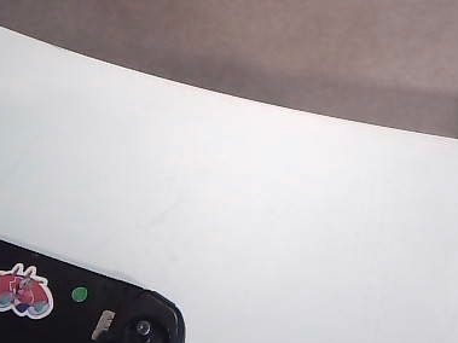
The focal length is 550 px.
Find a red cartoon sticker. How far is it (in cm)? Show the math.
Location: (17, 290)
Endpoints: (18, 316), (22, 265)
Size in pixels = √((22 - 18)² + (316 - 265)²) = 51 px
True size ≈ 3.3 cm
Depth = focal length · true size / size in pixels = 550 · 3.3 / 51 = 35.6 cm
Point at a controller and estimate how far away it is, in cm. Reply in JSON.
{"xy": [1, 308], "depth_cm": 34.7}
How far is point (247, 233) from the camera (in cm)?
39.1
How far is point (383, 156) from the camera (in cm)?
41.4
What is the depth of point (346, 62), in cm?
140.4
